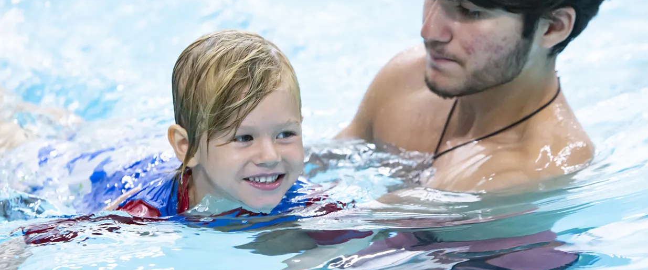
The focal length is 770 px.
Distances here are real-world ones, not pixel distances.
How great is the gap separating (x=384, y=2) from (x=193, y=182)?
14.1ft

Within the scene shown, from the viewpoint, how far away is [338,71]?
5.35m

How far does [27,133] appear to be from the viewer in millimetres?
3644

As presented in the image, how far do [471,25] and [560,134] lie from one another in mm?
542

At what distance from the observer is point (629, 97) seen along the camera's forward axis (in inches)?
158

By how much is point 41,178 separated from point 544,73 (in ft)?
6.98

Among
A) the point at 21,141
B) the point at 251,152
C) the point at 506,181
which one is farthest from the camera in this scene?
the point at 21,141

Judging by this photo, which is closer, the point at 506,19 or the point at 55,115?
the point at 506,19

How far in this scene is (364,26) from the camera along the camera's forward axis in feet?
20.0

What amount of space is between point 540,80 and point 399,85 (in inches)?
27.0

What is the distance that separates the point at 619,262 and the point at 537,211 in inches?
14.2

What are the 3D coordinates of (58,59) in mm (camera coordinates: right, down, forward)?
(-1798, -510, 5179)

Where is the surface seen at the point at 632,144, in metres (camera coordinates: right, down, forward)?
(1.36, 0.04, 3.41)

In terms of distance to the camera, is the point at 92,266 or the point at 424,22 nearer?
the point at 92,266

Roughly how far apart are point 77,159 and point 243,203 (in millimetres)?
1177

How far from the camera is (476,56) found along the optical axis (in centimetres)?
293

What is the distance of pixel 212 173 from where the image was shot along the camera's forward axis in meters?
2.36

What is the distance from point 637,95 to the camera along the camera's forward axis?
4.01 meters

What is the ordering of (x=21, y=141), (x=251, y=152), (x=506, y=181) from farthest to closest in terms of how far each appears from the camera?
(x=21, y=141) > (x=506, y=181) > (x=251, y=152)

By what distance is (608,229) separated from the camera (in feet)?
8.46

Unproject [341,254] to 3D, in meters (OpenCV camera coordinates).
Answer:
(0.05, 0.37, 2.39)

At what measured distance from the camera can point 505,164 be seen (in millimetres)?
2891
